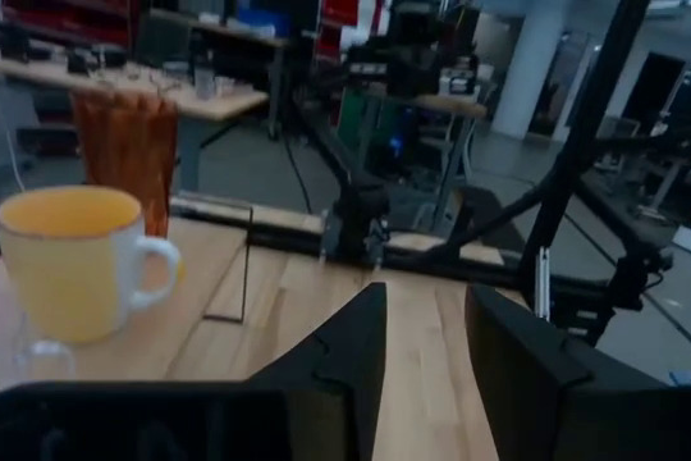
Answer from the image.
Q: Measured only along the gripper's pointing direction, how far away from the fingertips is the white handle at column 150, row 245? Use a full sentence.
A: Ignoring sideways offset, the white handle at column 150, row 245 is ahead of the fingertips along the gripper's pointing direction by 20.1 centimeters.
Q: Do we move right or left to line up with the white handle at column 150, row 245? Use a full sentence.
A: Relative to the end effector, the white handle at column 150, row 245 falls on the left.
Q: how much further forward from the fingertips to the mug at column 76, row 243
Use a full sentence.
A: Moving straight along its axis, the tool tip reaches the level of the mug at column 76, row 243 after 16.2 centimeters.
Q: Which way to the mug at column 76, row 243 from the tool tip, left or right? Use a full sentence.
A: To grasp the mug at column 76, row 243, the jaws have to slide left.
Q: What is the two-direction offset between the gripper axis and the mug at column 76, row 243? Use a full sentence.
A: The alignment correction needed for the mug at column 76, row 243 in the gripper's frame is 22.8 centimeters left and 4.6 centimeters down.
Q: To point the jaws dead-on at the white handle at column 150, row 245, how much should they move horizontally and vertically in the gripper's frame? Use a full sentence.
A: To center the white handle at column 150, row 245 on the tool axis, the gripper moves 20.2 centimeters left and 6.2 centimeters down.
